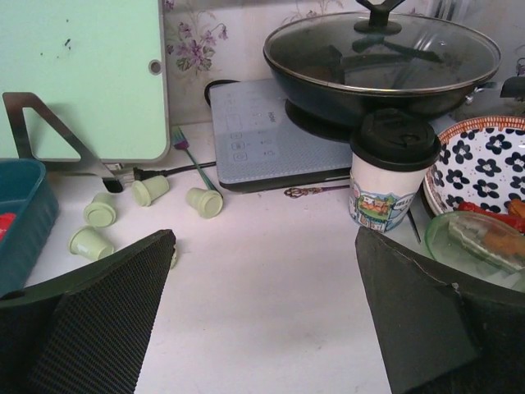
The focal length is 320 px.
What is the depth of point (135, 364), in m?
0.109
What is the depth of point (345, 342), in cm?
29.3
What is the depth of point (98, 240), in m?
0.359
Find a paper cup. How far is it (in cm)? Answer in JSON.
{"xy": [88, 244], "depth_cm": 35.4}
